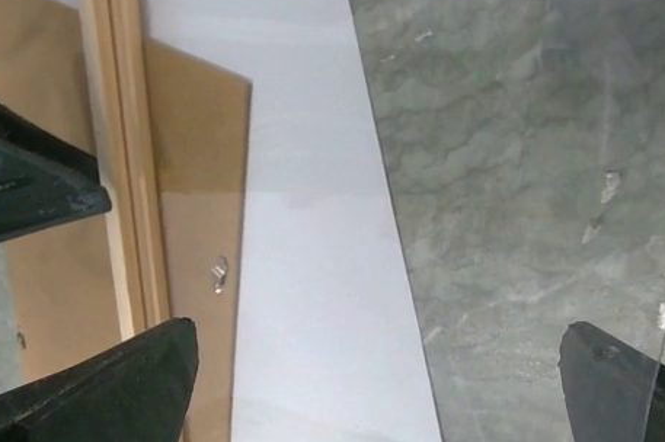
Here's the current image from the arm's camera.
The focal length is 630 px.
The separation between the fingertips and the white sheet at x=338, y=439 measures 0.162 m.
For the fingers to line up with the brown backing board at x=29, y=32, the hand should shift 0.230 m left.
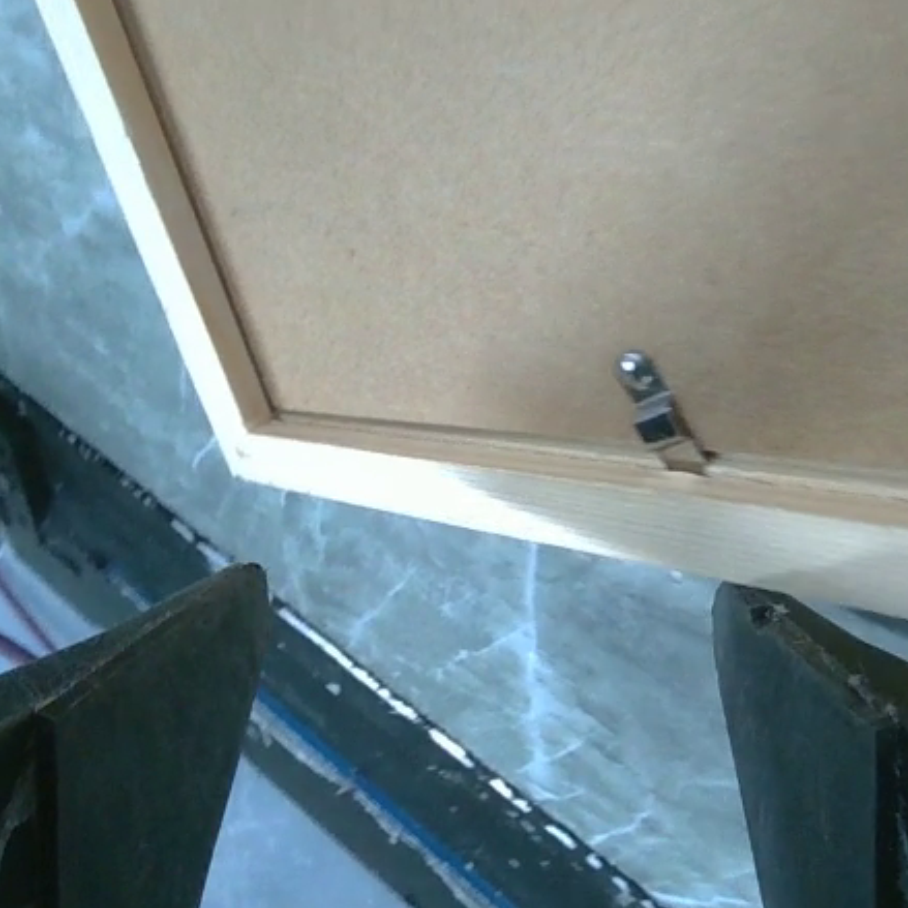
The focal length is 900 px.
The separation between the fingertips and the small metal clip measures 0.039 m.
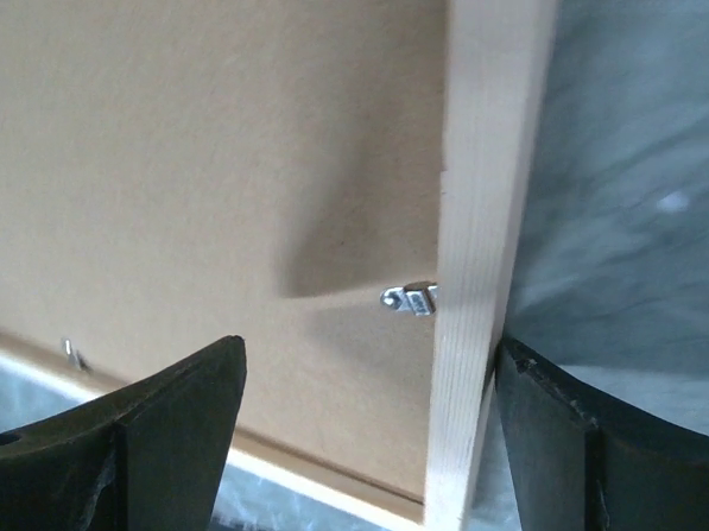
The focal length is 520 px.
The separation between the fingertips and the brown backing board at x=158, y=163 measures 0.086 m.
